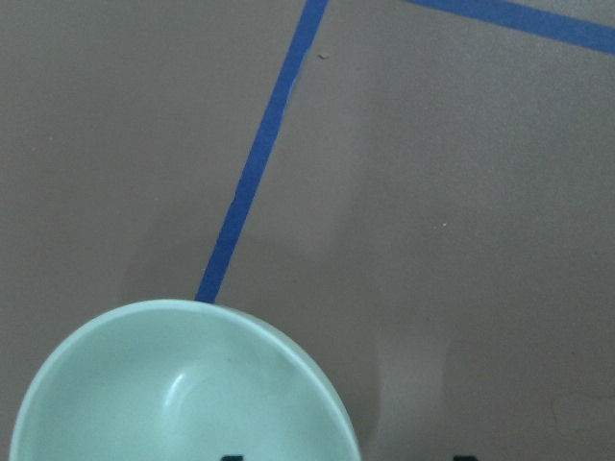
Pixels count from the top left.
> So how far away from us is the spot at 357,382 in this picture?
Estimated at 19.4 centimetres.
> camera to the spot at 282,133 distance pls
About 20.4 centimetres from the camera.
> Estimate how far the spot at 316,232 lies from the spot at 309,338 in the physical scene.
4.8 centimetres
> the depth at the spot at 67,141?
23.0 centimetres or so.
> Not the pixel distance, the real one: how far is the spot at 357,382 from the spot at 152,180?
It's about 13.7 centimetres.
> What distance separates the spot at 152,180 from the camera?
That's 21.9 centimetres.
